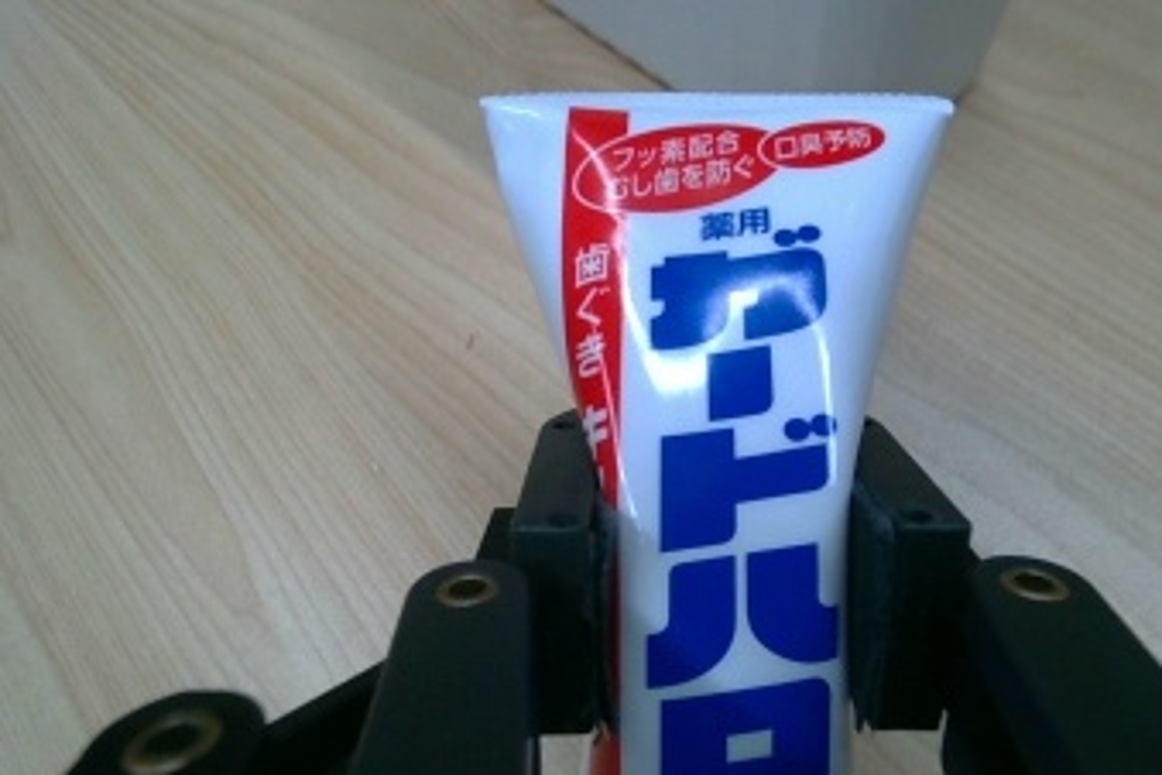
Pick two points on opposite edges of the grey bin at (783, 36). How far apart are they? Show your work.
Actual span ≈ 9.7 cm
Opposite edges: (611, 49), (985, 49)
Span in the image = 985 − 611 = 374 px
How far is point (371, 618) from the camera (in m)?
0.157
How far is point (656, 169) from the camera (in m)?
0.077
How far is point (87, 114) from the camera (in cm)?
22.5
